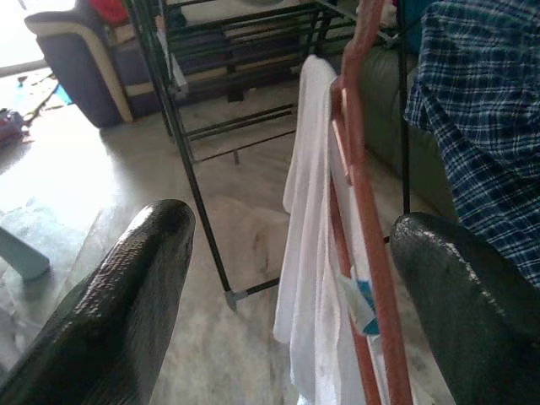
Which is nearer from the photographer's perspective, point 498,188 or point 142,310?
point 142,310

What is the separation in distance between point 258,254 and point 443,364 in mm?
923

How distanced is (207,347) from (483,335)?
0.835 m

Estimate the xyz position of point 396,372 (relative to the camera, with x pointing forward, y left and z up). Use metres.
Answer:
(0.127, -0.046, -0.064)

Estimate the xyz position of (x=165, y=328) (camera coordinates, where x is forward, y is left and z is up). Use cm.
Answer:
(7.8, 2.5, -2.9)

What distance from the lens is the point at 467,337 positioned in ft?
0.219

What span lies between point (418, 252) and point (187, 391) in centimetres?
80.1

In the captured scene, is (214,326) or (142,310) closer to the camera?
(142,310)

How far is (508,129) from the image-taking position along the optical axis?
0.311m

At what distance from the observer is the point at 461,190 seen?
1.255 feet

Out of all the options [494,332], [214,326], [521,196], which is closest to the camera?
[494,332]

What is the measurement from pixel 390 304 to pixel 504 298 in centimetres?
8.1

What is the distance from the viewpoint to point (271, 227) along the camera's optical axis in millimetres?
1048

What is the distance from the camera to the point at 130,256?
0.222 feet

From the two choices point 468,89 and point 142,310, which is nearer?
point 142,310

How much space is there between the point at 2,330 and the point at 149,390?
464 millimetres

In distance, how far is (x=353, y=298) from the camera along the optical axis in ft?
0.598

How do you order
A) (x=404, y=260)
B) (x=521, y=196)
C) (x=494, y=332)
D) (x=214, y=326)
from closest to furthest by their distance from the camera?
(x=494, y=332), (x=404, y=260), (x=521, y=196), (x=214, y=326)

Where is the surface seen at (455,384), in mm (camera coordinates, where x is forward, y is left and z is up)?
(72, -39, -39)

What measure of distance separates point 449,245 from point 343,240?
0.450 feet

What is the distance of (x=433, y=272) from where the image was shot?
0.078 meters

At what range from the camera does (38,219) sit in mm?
1140

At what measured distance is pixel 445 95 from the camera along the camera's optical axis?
0.363 meters
